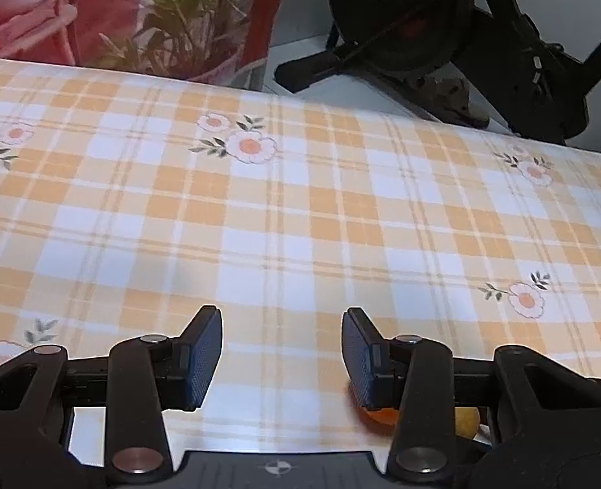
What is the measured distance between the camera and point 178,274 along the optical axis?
0.265 metres

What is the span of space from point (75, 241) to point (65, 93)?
16.4 cm

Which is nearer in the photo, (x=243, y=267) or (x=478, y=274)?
(x=243, y=267)

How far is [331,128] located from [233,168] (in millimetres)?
103

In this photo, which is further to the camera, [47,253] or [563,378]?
[47,253]

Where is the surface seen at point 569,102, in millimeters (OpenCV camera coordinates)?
(657, -328, 999)

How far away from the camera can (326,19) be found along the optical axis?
4.932 feet

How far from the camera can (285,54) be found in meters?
1.439

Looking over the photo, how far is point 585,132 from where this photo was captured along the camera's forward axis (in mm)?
1236

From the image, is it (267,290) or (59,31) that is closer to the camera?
(267,290)

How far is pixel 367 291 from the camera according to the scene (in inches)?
11.28

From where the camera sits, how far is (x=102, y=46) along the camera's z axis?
24.48 inches

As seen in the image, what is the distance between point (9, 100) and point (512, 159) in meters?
0.453

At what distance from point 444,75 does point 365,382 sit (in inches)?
56.02

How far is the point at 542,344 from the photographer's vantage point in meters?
0.283

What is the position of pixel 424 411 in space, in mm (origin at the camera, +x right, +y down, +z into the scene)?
(21, 29, 77)

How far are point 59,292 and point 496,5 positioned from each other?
45.80 inches

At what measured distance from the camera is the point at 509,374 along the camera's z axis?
0.286 feet

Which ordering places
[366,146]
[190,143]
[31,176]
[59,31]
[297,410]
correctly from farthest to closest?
[59,31], [366,146], [190,143], [31,176], [297,410]

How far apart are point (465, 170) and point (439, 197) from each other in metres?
0.054

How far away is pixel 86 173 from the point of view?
0.299 m

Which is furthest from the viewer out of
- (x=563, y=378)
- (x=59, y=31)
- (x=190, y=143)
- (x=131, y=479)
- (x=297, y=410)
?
(x=59, y=31)

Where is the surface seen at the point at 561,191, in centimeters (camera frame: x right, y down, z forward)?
(24.6, -4.5, 40.4)
